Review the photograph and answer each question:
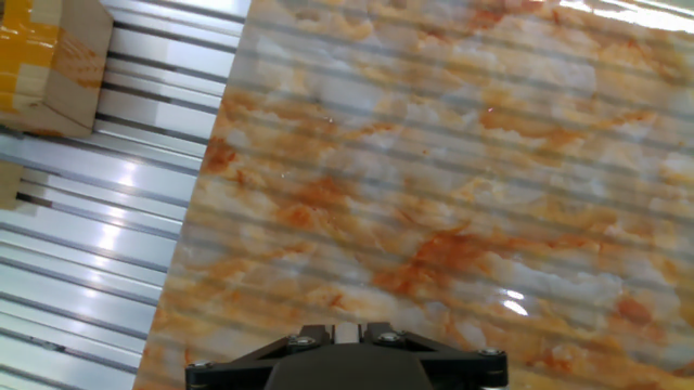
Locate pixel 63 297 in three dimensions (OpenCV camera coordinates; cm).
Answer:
(-34.6, 11.5, 59.2)

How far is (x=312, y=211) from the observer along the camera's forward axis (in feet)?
1.92

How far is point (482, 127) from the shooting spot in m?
0.59

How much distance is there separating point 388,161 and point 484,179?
0.11 m

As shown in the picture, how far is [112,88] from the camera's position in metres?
0.62

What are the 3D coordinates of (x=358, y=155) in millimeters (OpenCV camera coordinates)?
(9, -57, 592)

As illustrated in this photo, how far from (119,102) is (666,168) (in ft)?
2.18

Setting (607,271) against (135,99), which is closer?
(607,271)

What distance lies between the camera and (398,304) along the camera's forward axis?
1.856 feet

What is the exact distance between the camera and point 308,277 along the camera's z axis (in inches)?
22.69

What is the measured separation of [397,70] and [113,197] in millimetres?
382

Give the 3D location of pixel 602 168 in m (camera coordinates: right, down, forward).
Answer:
(0.292, -0.039, 0.572)

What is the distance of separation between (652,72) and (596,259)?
0.23 meters

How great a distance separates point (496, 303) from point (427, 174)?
0.17 m

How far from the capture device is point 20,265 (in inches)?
23.63

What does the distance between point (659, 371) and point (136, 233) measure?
62.2 cm

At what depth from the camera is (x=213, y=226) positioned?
59.1 centimetres

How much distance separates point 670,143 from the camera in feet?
1.87

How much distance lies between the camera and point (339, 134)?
596mm

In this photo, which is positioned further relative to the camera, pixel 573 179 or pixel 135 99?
pixel 135 99

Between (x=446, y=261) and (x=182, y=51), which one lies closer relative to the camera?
(x=446, y=261)
